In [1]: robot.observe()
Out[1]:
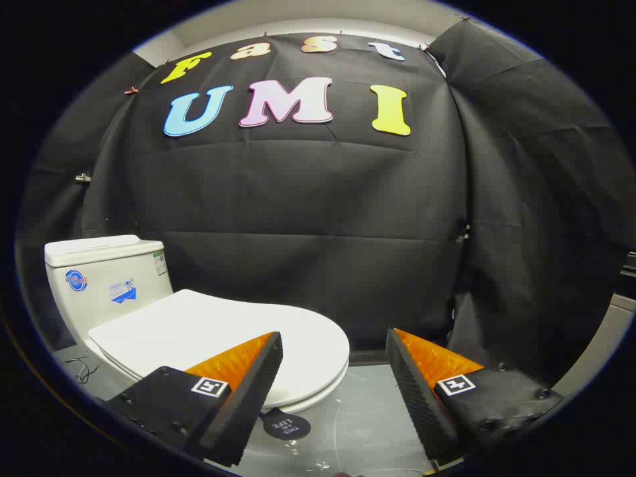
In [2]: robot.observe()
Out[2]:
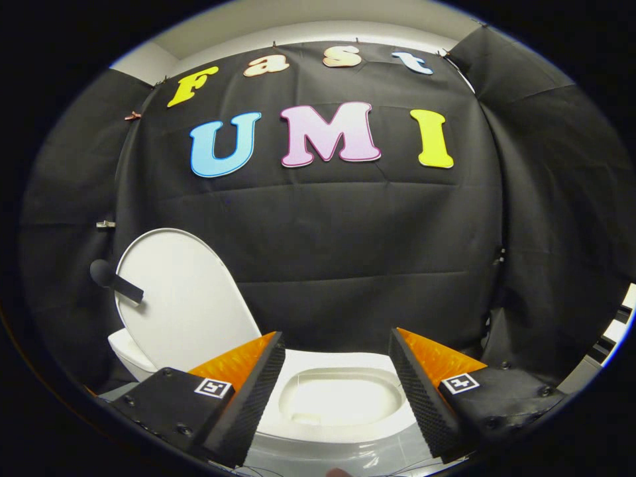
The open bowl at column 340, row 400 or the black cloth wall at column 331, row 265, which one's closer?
The open bowl

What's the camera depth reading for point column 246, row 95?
721 mm

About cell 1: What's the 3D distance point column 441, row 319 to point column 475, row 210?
551 mm

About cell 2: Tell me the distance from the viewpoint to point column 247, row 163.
742 mm

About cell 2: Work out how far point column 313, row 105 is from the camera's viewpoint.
713 mm

